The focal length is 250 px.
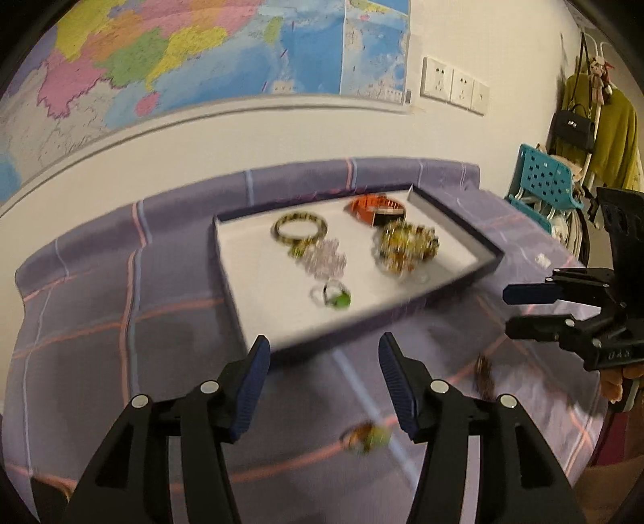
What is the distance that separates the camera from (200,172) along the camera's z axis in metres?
0.30

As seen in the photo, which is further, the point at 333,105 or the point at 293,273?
the point at 333,105

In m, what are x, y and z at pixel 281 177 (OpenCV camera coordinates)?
(-0.062, -0.151, 0.342)

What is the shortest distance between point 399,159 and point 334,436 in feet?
1.52

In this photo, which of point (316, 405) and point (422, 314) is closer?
point (316, 405)

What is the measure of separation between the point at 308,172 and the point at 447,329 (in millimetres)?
295

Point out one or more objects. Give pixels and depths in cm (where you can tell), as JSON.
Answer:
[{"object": "dark bead bracelet", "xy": [485, 375]}, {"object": "yellow ring", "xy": [364, 437]}, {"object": "clear crystal bracelet", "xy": [324, 260]}, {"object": "teal chair", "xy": [543, 181]}, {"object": "coloured map", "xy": [201, 53]}, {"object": "dark-rimmed tray", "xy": [250, 282], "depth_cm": 22.5}]

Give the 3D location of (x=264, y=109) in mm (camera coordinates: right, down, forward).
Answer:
(-82, -237, 280)

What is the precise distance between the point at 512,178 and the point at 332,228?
2.817 ft

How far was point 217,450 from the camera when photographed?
5.0 cm

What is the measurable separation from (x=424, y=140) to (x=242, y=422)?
0.55 m

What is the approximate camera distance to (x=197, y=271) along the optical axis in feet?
0.76

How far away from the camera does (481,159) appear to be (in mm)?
531

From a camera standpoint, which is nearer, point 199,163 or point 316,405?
point 316,405

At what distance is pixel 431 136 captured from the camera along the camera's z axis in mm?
424

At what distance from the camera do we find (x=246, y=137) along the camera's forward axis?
0.30 meters

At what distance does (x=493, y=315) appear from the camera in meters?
0.21

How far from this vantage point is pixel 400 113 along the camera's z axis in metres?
0.36
